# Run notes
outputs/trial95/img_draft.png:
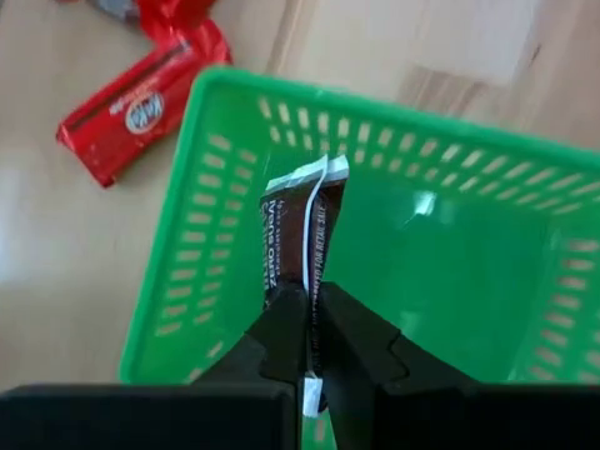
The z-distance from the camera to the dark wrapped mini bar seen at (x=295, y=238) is 10.9 centimeters.
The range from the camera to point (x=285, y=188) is 11.7 centimeters.
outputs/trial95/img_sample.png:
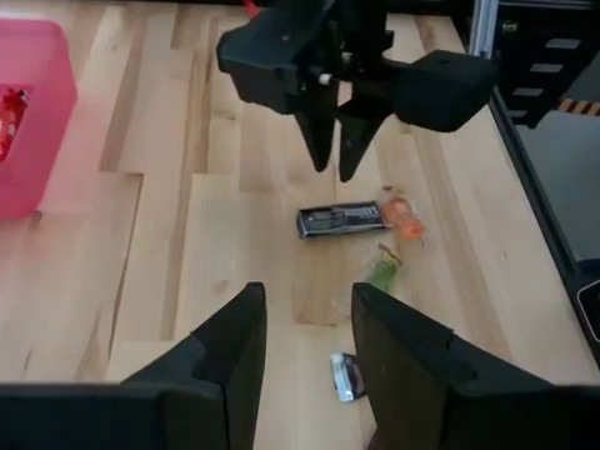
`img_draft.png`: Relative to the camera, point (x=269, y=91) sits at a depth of 11.9 centimeters.
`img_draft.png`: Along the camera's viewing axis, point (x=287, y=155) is 17.3 centimeters out.
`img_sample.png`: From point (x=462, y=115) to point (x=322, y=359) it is 18.6 centimeters.
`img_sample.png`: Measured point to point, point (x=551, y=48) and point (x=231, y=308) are 70.3 centimeters apart.
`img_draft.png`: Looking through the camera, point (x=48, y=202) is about 19.4 centimeters away.
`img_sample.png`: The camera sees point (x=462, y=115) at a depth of 21.8 centimeters.
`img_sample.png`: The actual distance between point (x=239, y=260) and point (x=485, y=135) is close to 29.6 centimeters.
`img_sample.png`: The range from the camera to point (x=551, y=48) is 61.1 centimeters.
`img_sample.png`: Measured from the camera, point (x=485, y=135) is 44.0 centimeters away.
